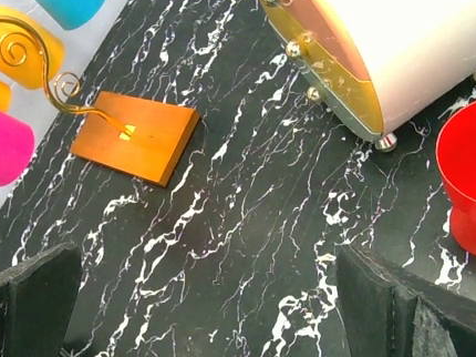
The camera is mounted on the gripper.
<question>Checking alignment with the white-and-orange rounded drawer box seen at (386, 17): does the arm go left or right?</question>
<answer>Confirmed: right.</answer>
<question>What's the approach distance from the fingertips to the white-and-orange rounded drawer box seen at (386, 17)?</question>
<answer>Close to 21.9 centimeters.</answer>
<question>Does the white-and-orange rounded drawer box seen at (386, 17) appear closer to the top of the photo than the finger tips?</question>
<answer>Yes.</answer>
